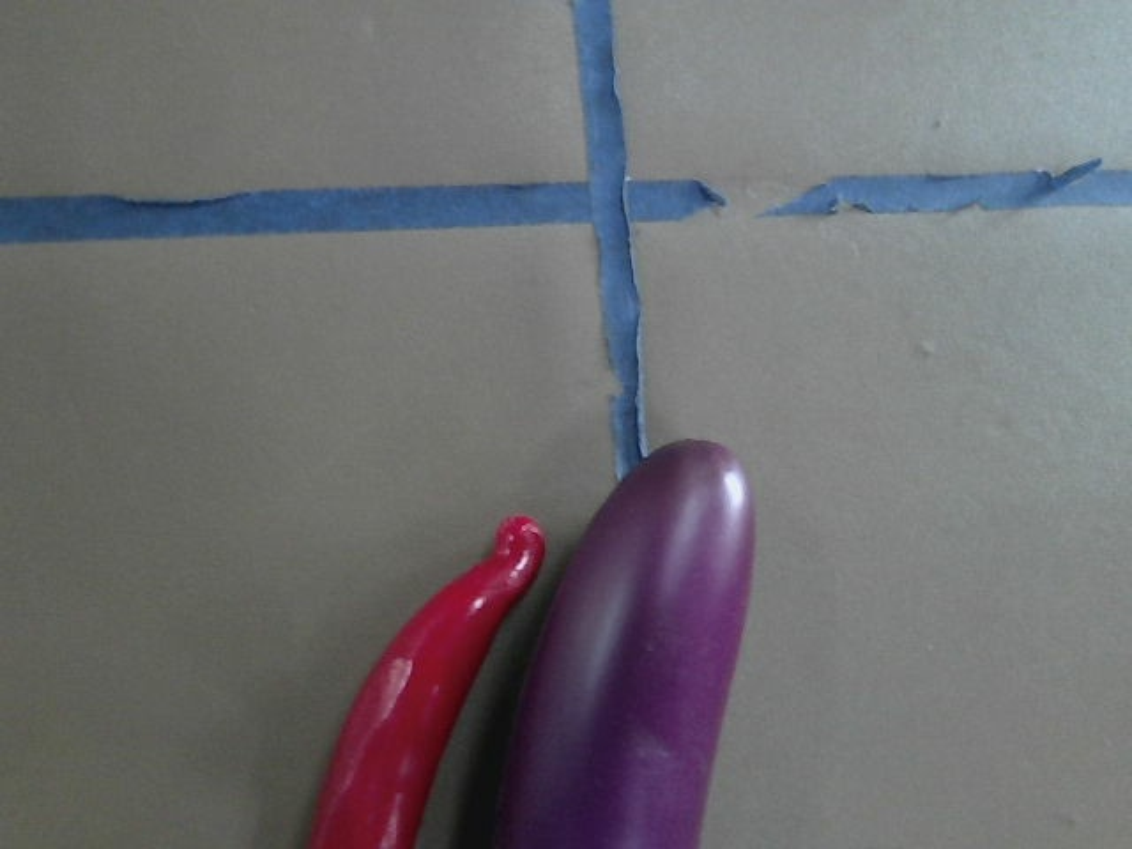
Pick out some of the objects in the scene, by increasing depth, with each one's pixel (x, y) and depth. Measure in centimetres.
1. purple eggplant: [621, 708], 15.4 cm
2. red chili pepper: [395, 733], 16.3 cm
3. blue tape: [361, 209], 18.9 cm
4. blue tape: [607, 154], 20.2 cm
5. blue tape: [1085, 184], 22.8 cm

